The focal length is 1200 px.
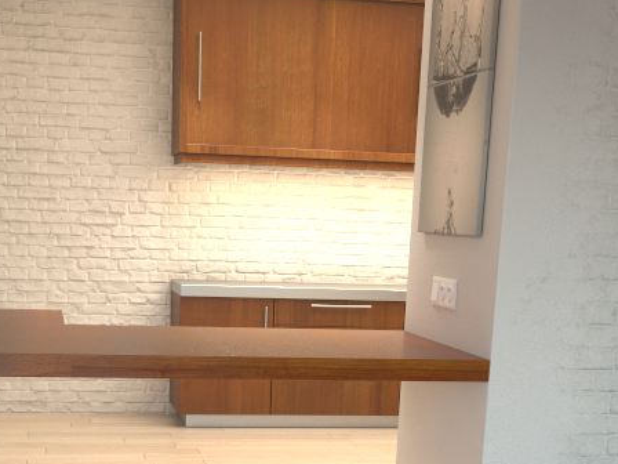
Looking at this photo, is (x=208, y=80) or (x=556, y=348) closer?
(x=556, y=348)

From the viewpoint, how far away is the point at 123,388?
323 inches

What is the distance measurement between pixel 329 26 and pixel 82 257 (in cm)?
214

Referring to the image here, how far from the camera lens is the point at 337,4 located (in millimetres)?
8080

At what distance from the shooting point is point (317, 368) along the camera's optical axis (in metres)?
3.90

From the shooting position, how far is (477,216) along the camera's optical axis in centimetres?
418

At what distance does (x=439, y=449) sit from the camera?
176 inches

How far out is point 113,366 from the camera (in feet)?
12.4

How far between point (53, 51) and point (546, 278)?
4.86 meters

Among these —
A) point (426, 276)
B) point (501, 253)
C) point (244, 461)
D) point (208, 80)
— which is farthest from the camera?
point (208, 80)

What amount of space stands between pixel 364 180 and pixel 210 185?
106 centimetres

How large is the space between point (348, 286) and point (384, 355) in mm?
4110

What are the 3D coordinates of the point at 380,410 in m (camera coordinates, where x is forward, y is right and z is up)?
(7.97, 0.48, -1.16)

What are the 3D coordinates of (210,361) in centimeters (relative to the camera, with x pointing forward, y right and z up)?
(383, -31, -40)

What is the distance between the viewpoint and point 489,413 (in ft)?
13.2

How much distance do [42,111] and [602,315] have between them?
490 cm

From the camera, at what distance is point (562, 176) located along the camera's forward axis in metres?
4.06

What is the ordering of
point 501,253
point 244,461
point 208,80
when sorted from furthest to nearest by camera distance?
point 208,80 > point 244,461 > point 501,253

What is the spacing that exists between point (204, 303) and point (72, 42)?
1853mm

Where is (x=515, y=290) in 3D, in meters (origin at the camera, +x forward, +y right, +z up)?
(4.04, 0.68, -0.19)

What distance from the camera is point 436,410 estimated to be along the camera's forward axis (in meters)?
4.53

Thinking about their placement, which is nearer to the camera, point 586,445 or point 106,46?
point 586,445

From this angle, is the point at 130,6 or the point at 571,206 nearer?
the point at 571,206
